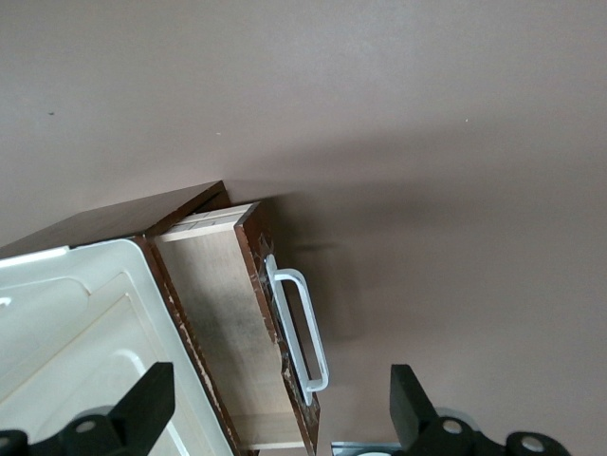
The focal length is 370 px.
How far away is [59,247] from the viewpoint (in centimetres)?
37.7

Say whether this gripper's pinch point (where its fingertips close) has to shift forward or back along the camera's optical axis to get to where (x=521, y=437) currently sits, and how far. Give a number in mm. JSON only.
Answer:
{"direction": "back", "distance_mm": 67}

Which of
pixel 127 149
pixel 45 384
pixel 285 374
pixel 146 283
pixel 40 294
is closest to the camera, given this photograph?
pixel 45 384

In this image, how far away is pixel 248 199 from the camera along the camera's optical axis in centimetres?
55.4

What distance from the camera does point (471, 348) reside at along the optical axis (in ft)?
1.95

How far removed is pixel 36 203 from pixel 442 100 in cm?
66.0

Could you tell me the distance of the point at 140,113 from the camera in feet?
1.73

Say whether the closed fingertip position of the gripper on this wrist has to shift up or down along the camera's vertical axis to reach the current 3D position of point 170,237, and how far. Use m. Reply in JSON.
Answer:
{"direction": "up", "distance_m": 0.049}

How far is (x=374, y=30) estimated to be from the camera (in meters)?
0.44

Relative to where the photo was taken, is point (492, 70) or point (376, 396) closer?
point (492, 70)

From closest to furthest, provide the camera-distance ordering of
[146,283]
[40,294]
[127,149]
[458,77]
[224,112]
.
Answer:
[40,294], [146,283], [458,77], [224,112], [127,149]

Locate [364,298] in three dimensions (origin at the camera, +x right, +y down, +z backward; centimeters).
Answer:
(9.3, 10.4, -59.0)

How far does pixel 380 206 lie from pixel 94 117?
44.2 cm

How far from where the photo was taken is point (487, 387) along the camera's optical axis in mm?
619

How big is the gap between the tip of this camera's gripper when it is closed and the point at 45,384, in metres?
0.19

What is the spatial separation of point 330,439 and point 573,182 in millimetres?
617

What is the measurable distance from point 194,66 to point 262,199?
0.20 m

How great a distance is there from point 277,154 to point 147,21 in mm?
239

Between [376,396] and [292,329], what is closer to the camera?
[292,329]

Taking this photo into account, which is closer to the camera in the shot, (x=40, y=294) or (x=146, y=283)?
(x=40, y=294)

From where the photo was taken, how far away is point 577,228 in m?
0.49

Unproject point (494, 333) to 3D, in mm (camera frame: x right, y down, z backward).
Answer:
(296, 157, -576)

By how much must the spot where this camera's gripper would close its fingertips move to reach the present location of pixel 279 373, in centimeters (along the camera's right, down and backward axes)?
(-2.6, 14.0, -34.2)

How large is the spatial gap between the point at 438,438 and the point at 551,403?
675 mm

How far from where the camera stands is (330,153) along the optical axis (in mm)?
507

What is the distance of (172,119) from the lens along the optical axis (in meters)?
0.53

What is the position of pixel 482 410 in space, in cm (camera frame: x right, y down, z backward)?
(30.8, 31.0, -64.1)
